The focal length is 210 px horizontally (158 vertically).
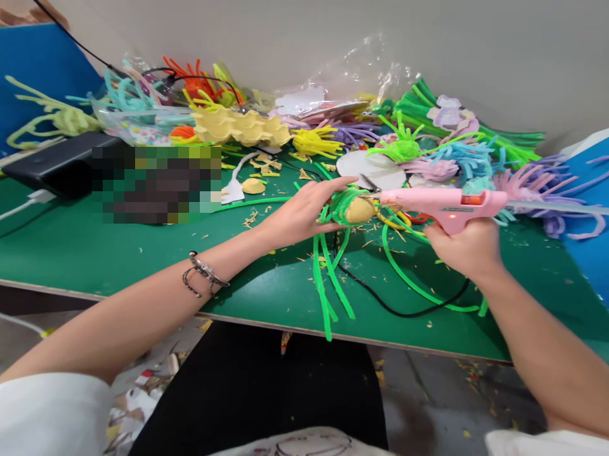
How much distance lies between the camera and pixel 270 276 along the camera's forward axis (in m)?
0.253

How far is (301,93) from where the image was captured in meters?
0.437

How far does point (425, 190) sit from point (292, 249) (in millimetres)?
180

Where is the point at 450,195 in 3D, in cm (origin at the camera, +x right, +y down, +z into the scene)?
(13.2, -3.9, 18.1)

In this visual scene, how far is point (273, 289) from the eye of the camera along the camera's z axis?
24.3cm

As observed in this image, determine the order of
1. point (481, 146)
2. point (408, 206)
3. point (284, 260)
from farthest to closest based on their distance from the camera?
point (481, 146), point (284, 260), point (408, 206)

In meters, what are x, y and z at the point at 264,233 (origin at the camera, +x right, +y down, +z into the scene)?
(-0.043, 0.009, 0.224)

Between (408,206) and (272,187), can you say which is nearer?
(408,206)

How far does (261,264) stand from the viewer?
0.262 m

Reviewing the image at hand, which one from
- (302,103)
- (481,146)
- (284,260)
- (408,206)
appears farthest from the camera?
(302,103)

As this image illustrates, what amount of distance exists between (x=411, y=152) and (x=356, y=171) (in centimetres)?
11.4

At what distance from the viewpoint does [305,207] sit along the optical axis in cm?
21.5

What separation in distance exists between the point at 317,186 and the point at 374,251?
155 mm

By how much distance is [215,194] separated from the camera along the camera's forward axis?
16.51 inches

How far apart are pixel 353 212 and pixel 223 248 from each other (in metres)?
0.149

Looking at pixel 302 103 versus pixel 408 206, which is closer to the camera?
pixel 408 206

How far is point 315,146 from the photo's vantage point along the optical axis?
395 millimetres

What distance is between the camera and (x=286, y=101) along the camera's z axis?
1.449 ft

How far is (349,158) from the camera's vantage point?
409 millimetres

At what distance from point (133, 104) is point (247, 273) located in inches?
17.82

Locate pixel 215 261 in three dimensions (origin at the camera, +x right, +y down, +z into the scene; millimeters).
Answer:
(-88, 44, 207)

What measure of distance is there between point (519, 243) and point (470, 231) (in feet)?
0.809
